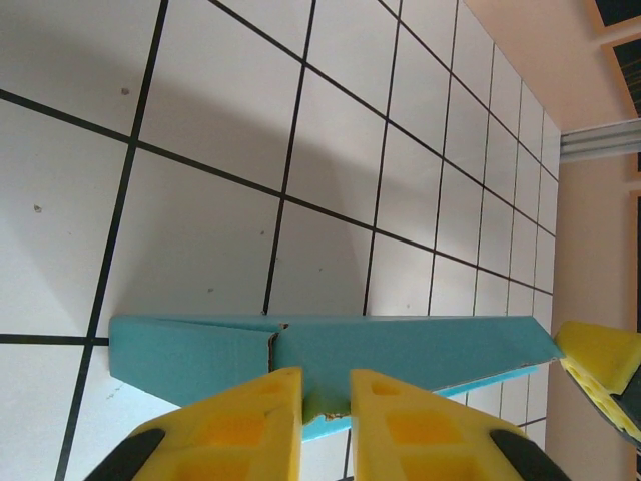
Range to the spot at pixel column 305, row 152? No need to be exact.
28cm.
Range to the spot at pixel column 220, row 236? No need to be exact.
24cm.
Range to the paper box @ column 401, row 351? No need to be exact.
13cm.
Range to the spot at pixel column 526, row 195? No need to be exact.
59cm.
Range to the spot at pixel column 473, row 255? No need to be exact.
46cm.
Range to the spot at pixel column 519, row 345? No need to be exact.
19cm.
